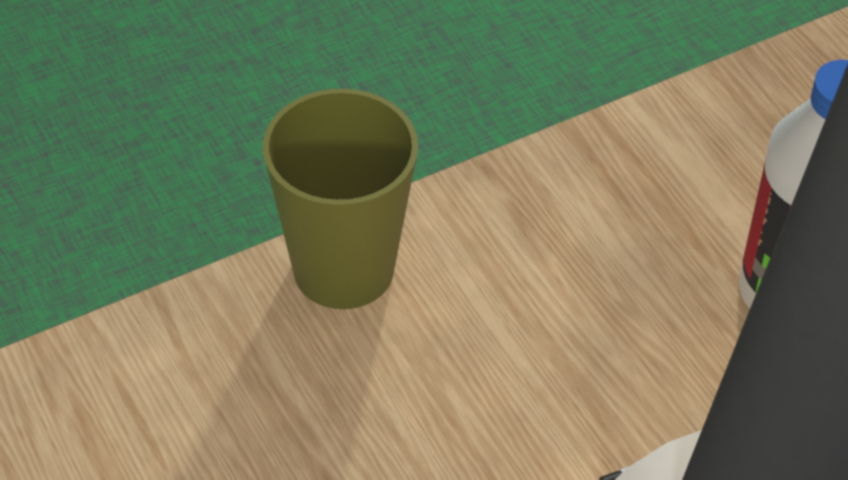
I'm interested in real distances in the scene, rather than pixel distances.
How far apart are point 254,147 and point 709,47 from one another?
55.2 cm

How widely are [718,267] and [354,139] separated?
0.207 metres

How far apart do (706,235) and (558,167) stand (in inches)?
3.59

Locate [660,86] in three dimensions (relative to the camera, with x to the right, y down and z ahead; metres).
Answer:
(0.136, -0.088, 1.131)

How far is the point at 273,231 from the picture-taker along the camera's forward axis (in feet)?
7.012

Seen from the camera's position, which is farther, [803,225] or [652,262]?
[652,262]

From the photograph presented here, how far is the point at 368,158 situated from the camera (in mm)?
1016

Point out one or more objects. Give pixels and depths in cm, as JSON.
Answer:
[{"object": "cup", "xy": [341, 165], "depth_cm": 102.3}]

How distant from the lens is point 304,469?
0.965m

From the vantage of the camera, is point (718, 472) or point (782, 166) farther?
point (782, 166)

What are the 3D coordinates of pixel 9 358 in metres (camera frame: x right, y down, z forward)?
(-0.211, 0.060, 1.004)

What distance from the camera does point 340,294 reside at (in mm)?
1014

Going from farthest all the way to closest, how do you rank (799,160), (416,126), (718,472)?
(416,126) → (799,160) → (718,472)

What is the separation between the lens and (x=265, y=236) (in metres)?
2.133

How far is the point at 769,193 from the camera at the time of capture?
966 millimetres

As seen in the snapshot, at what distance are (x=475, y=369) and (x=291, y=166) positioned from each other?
0.139 meters

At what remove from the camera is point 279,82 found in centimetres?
227.7

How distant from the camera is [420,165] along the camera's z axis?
86.63 inches
